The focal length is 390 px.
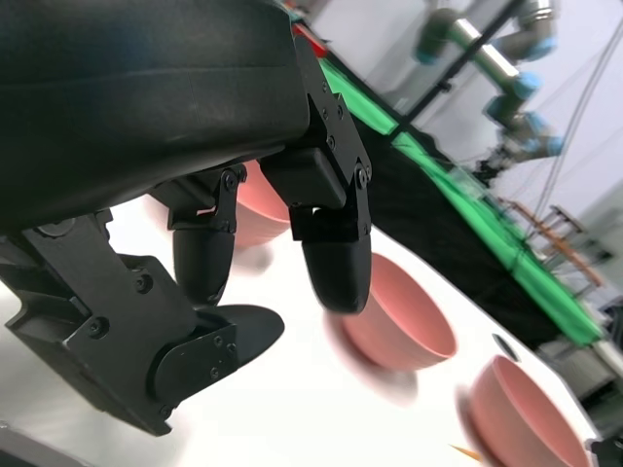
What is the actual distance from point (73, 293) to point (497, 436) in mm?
379

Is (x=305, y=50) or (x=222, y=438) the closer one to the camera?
(x=305, y=50)

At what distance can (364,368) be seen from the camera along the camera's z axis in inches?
12.86

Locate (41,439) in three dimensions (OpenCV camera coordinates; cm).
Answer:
(-10.3, 7.7, 14.3)

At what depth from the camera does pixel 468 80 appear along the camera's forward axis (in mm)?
1837

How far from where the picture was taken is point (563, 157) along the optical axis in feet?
6.843

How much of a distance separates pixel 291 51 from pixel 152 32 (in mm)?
38

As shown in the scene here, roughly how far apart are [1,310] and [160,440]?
9.0cm

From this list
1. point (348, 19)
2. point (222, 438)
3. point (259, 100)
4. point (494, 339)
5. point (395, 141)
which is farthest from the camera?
point (348, 19)

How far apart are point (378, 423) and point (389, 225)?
30.08 inches

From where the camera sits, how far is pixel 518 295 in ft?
3.426

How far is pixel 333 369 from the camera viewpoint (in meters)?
0.296

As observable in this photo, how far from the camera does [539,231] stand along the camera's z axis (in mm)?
1175

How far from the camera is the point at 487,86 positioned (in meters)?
1.839

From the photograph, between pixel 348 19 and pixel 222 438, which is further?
pixel 348 19

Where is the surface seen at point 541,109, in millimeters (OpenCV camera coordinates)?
(1188, -656, 2021)

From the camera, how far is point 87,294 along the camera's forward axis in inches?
2.81
